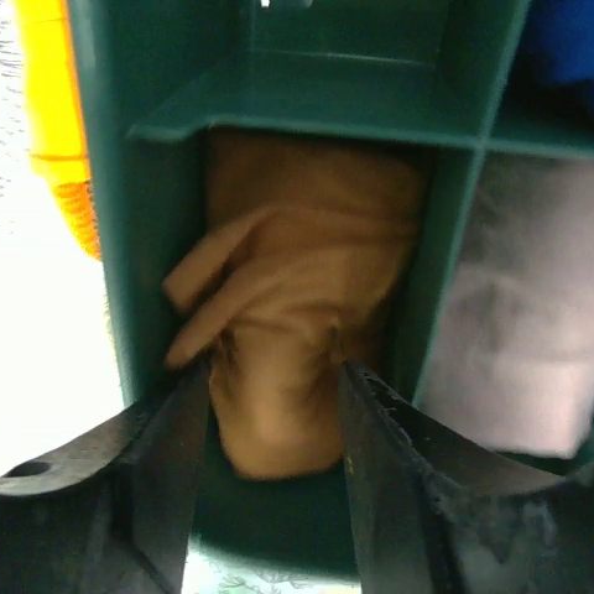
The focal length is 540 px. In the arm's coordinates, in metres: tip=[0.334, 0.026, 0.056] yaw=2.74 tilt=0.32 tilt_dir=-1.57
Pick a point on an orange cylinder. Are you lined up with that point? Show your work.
Orange cylinder: pixel (52, 124)
Where the gripper would land: (270, 368)
Offset right in the image ≈ -0.052 m
Offset up in the image ≈ 0.065 m
Image right, in the arm's axes = (cos(yaw), sin(yaw)) = (cos(2.74), sin(2.74)) = (-0.920, 0.391)
Image up, in the arm's axes = (-sin(yaw), cos(yaw)) = (-0.391, -0.920)
Move = offset right * image right + offset up * image up = -0.052 * (-0.920, 0.391) + 0.065 * (-0.391, -0.920) = (0.022, -0.080) m
Target = tip + move = (0.334, 0.026) + (0.022, -0.080) = (0.356, -0.054) m
Length of the move = sqrt(0.022^2 + (-0.080)^2) = 0.083 m
Lined up (within 0.02 m)? 0.083 >= 0.02, so no
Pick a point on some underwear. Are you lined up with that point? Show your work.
Underwear: pixel (301, 271)
Where the gripper would land: (270, 368)
Offset right in the image ≈ 0.009 m
Offset up in the image ≈ 0.036 m
Image right, in the arm's axes = (cos(yaw), sin(yaw)) = (cos(2.74), sin(2.74)) = (-0.920, 0.391)
Image up, in the arm's axes = (-sin(yaw), cos(yaw)) = (-0.391, -0.920)
Move = offset right * image right + offset up * image up = 0.009 * (-0.920, 0.391) + 0.036 * (-0.391, -0.920) = (-0.022, -0.030) m
Target = tip + move = (0.334, 0.026) + (-0.022, -0.030) = (0.312, -0.004) m
Length of the move = sqrt((-0.022)^2 + (-0.030)^2) = 0.037 m
Lined up (within 0.02 m)? 0.037 >= 0.02, so no
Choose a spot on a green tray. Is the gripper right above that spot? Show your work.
Green tray: pixel (115, 186)
Where the gripper would land: (270, 368)
Offset right in the image ≈ -0.021 m
Offset up in the image ≈ 0.065 m
Image right, in the arm's axes = (cos(yaw), sin(yaw)) = (cos(2.74), sin(2.74)) = (-0.920, 0.391)
Image up, in the arm's axes = (-sin(yaw), cos(yaw)) = (-0.391, -0.920)
Move = offset right * image right + offset up * image up = -0.021 * (-0.920, 0.391) + 0.065 * (-0.391, -0.920) = (-0.006, -0.068) m
Target = tip + move = (0.334, 0.026) + (-0.006, -0.068) = (0.328, -0.042) m
Length of the move = sqrt((-0.006)^2 + (-0.068)^2) = 0.068 m
Lined up (within 0.02 m)? 0.068 >= 0.02, so no
